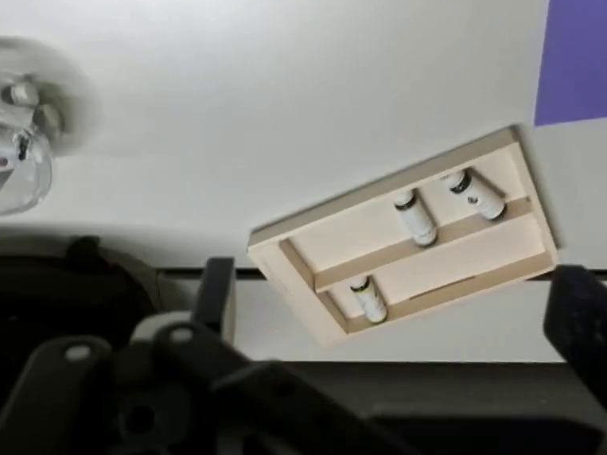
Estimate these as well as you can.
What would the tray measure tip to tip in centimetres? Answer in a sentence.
That's around 28.5 centimeters.
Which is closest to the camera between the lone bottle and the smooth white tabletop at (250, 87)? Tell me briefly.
Going with the smooth white tabletop.
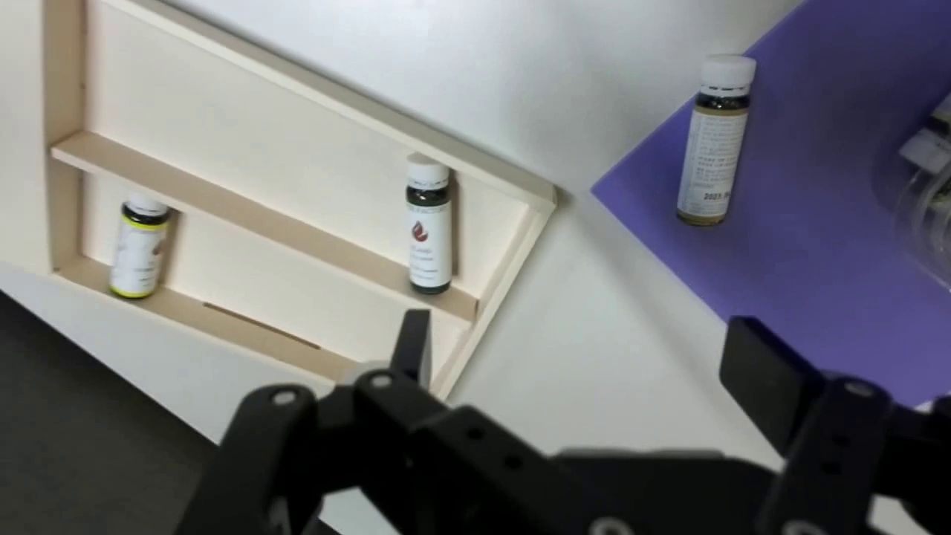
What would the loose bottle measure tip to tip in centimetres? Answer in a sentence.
That's around 8.3 centimeters.
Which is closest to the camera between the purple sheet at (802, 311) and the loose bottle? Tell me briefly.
Going with the loose bottle.
